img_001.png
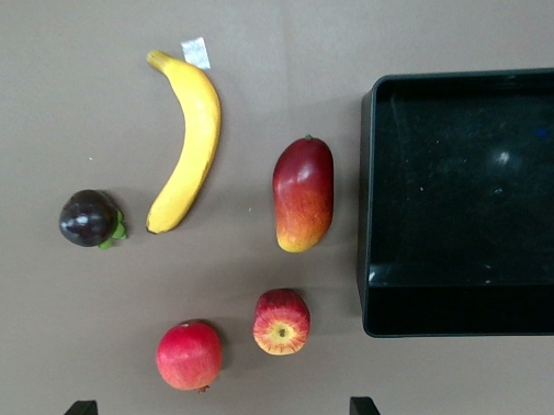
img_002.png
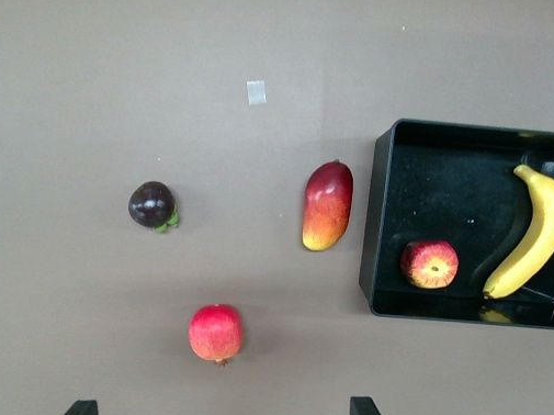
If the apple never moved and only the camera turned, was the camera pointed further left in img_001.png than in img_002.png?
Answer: no
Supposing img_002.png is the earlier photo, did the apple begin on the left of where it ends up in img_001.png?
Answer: no
